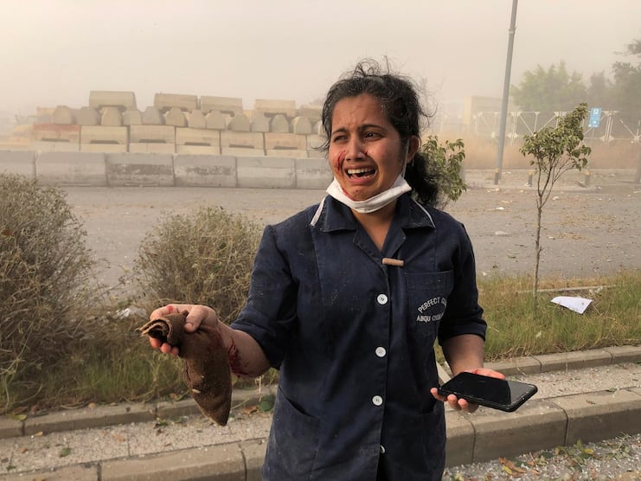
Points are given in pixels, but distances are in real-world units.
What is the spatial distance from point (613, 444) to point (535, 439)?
59cm

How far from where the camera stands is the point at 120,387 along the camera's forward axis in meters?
3.20

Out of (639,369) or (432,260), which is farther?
(639,369)

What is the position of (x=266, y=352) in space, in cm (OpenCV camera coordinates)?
(-15, 32, 152)

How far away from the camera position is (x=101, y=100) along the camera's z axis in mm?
17517

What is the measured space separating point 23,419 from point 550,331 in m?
3.81

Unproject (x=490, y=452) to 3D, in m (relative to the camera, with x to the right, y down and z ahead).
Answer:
(1.02, 1.28, 3.21)

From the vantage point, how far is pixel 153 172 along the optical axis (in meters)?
14.5

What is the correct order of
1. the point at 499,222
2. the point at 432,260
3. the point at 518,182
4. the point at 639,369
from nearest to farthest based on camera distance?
the point at 432,260 < the point at 639,369 < the point at 499,222 < the point at 518,182

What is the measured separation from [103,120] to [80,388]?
15.8 m

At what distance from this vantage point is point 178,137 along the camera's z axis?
57.7 feet

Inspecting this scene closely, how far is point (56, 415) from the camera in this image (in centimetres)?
302

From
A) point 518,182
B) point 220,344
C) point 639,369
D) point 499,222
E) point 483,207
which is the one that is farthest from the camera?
point 518,182

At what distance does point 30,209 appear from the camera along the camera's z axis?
10.9ft

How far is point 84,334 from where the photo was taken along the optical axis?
11.5 feet

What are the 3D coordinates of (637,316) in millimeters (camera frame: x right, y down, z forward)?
(2809, 670, 4699)

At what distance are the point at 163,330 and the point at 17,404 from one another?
2.45 metres

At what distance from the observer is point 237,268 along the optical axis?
12.2 feet

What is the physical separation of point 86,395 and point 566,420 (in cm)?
297

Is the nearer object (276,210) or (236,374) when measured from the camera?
(236,374)

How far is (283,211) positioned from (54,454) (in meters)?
8.48

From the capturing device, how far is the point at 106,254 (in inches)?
277

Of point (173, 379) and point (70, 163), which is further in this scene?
point (70, 163)
